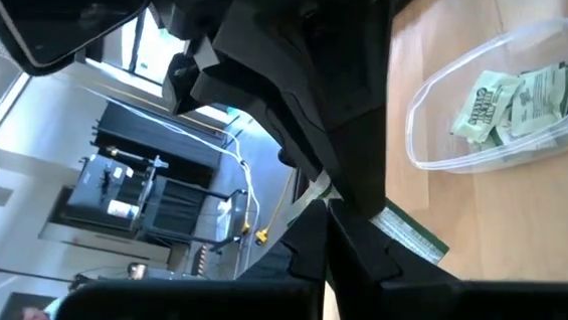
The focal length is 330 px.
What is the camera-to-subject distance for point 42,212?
3833 mm

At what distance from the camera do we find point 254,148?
11.532ft

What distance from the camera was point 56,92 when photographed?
3583 millimetres

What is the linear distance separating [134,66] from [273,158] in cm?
208.4

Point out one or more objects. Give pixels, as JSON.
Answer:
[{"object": "clear bin", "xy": [504, 94]}]

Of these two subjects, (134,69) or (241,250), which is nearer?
(241,250)

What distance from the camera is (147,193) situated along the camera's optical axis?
9.221 ft

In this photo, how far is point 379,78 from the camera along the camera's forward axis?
0.109m

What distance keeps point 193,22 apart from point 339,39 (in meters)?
0.056

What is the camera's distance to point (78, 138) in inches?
141.44

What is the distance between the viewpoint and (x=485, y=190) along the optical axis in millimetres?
274

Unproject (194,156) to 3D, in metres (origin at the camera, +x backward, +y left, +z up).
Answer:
(-3.802, 1.031, 0.041)

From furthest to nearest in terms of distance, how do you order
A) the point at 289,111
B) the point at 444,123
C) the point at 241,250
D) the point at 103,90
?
the point at 103,90, the point at 241,250, the point at 444,123, the point at 289,111

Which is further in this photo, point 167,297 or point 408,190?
point 408,190

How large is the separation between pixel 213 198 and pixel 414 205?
3136 millimetres

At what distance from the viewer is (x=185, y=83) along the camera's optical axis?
0.512 feet

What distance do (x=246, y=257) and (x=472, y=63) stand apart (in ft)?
8.461

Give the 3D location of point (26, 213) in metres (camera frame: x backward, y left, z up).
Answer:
(-3.756, 2.915, -0.610)
